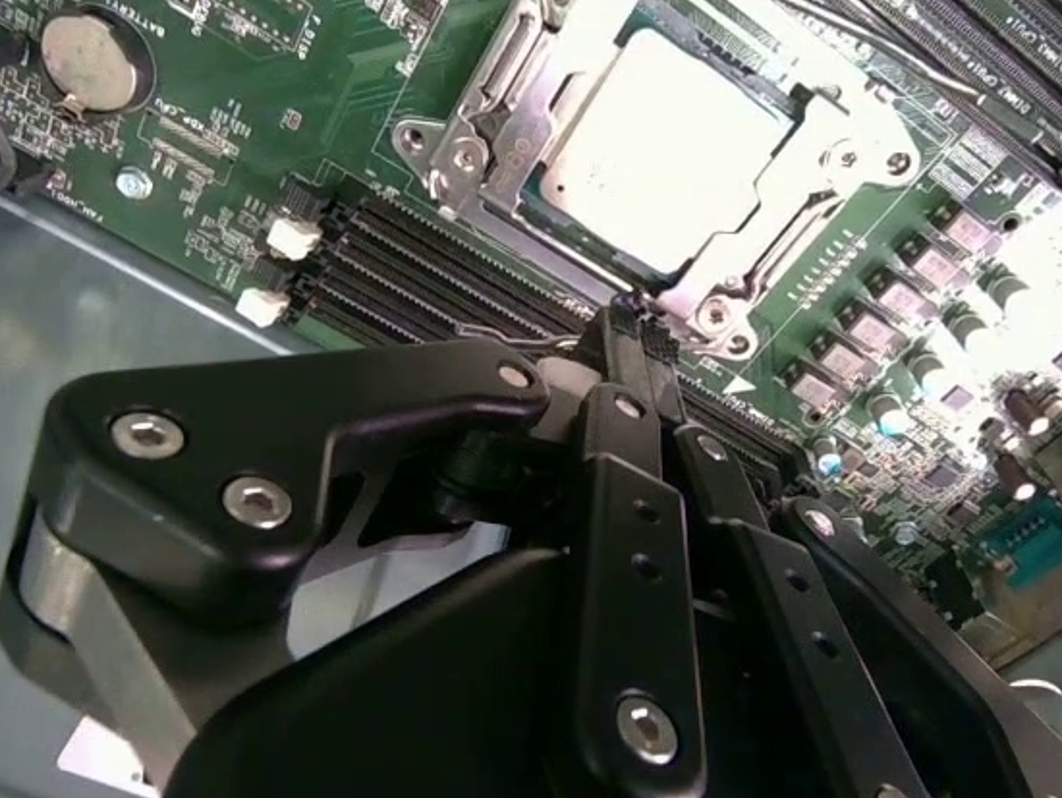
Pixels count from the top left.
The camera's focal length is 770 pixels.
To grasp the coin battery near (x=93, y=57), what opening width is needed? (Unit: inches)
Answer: Around 0.9 inches
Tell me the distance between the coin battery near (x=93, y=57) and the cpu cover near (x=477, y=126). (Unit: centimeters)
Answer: Around 8.3 centimeters
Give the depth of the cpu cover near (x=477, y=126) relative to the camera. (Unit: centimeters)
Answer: Around 16.6 centimeters
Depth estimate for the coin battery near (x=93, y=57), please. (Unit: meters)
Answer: Around 0.161 meters
